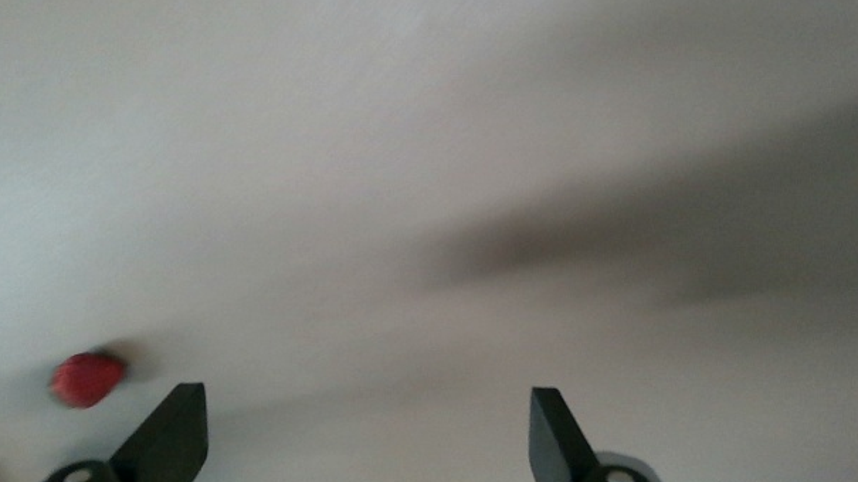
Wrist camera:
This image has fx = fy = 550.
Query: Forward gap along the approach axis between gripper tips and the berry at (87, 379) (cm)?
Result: 15.3 centimeters.
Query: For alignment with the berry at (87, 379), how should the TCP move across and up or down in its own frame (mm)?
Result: Left: 178 millimeters and down: 65 millimeters.
